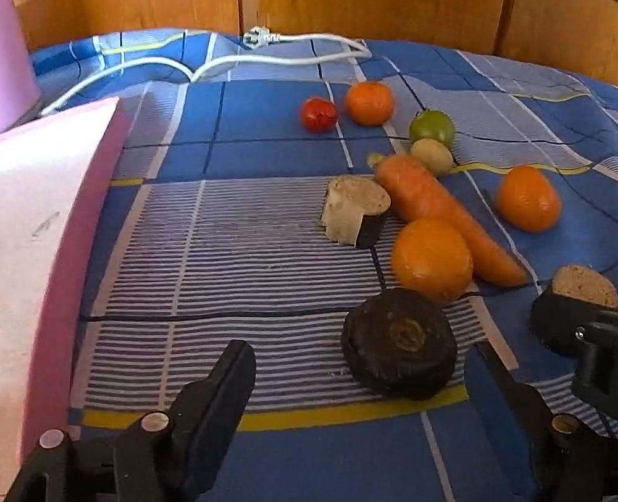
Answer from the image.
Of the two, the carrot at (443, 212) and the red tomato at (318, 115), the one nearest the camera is the carrot.
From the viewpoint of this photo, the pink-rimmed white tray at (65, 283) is 14.0 cm away.
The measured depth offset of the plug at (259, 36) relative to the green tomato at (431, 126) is 19.0 cm.
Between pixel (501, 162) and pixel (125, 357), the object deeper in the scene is pixel (501, 162).
